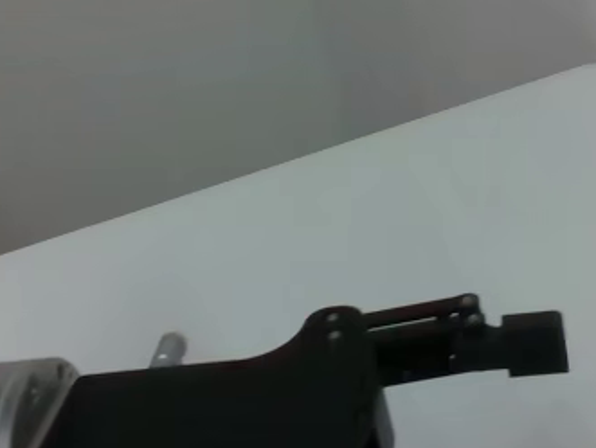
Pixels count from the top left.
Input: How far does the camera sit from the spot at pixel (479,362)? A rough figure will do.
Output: 13 inches.
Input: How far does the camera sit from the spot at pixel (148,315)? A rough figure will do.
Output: 24 inches.
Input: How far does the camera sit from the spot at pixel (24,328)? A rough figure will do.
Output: 25 inches.
